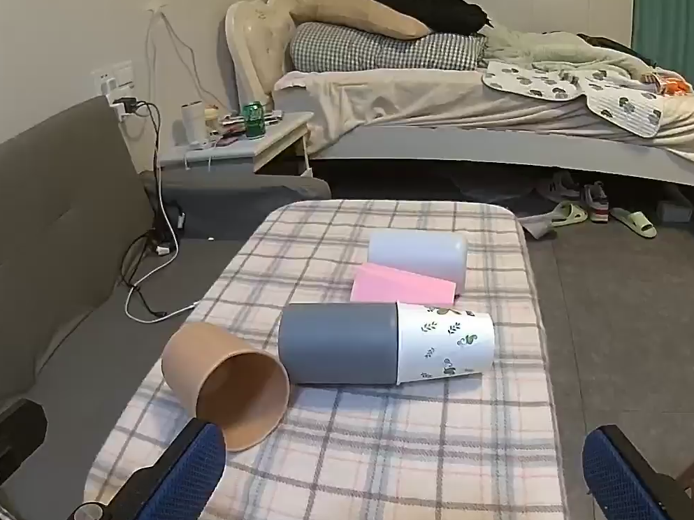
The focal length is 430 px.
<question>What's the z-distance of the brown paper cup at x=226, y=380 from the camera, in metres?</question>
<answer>Estimated at 0.379 m.</answer>
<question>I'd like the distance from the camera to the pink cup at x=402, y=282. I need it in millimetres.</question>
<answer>It's about 408 mm away.</answer>
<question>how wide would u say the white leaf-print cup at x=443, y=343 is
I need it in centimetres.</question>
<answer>Maybe 5.7 cm.</answer>
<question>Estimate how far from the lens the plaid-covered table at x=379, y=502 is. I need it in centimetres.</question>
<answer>About 28.6 cm.</answer>
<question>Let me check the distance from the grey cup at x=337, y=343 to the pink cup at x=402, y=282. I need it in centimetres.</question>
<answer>Roughly 9.8 cm.</answer>
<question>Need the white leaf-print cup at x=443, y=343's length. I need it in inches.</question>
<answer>I'd guess 3.2 in.</answer>
